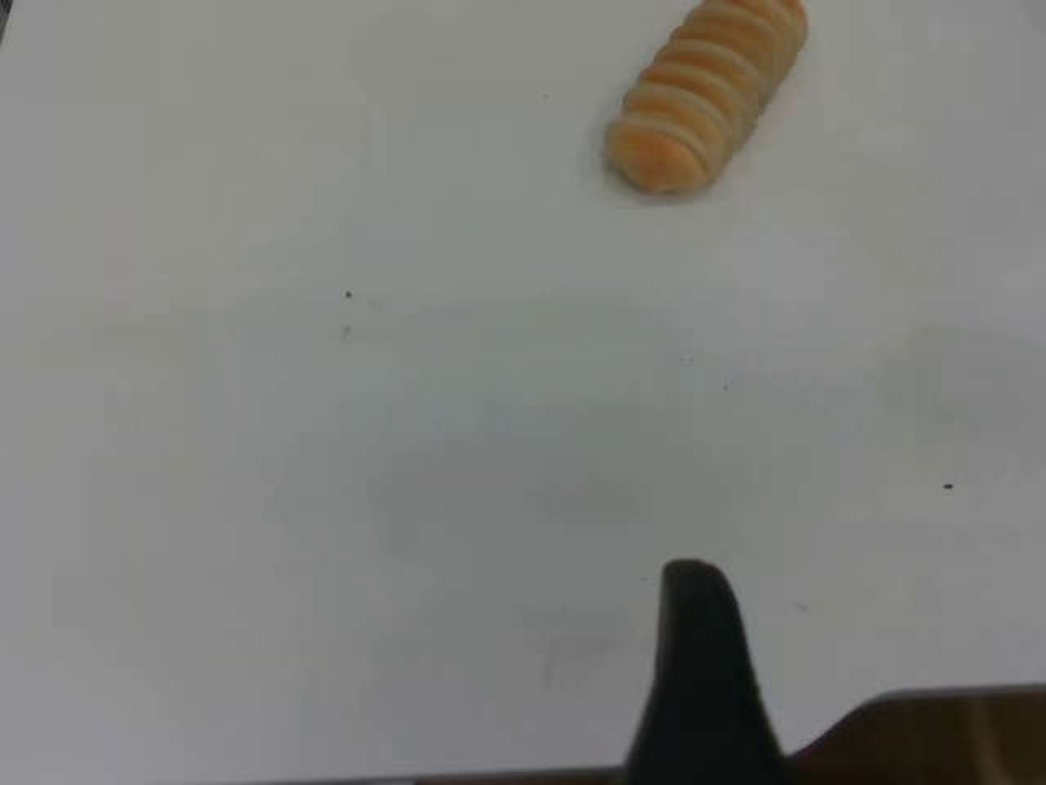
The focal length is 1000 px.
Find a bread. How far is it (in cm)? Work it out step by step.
Position in the image: (706, 95)
Endpoints: (660, 51), (755, 122)
Size in pixels = √((755 - 660)² + (122 - 51)²) = 119 px
True size ≈ 6.3 cm
Distance from the camera = focal length × true size / size in pixels = 1000 × 6.3 / 119 = 52.9 cm
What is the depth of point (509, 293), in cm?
50.2
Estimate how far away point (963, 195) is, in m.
0.525
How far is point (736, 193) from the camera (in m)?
0.528
